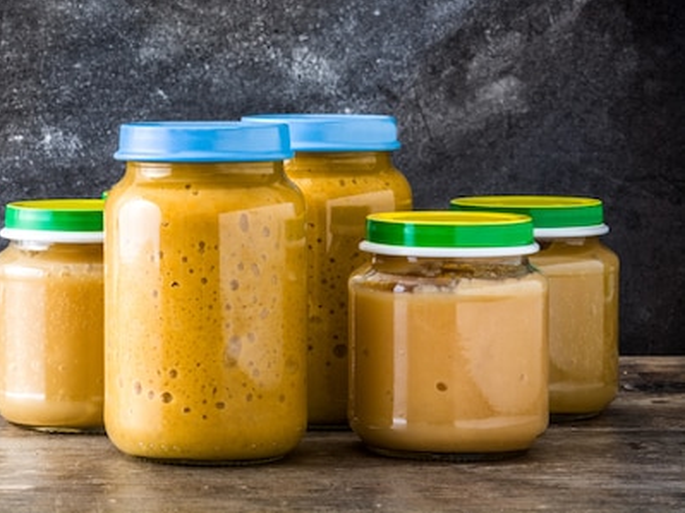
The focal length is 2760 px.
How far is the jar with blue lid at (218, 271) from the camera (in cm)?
91.5
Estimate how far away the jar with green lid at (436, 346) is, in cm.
92.6
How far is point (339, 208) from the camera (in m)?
0.980
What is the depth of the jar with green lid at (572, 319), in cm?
99.9
